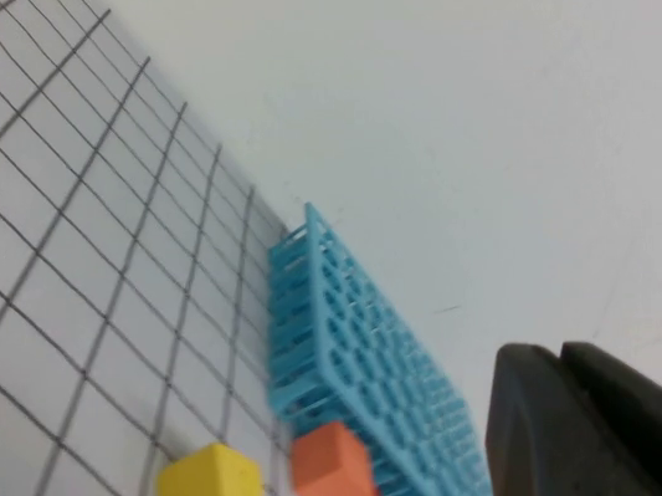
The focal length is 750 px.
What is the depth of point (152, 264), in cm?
43.8
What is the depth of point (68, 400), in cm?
31.4
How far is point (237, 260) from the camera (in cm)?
55.3
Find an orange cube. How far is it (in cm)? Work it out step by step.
Location: (332, 466)
Edges: (292, 459), (368, 459)
Apparent size = 368 - 292 = 76 px
True size ≈ 4.6 cm
Depth = focal length · true size / apparent size = 750 · 4.6 / 76 = 45.4 cm
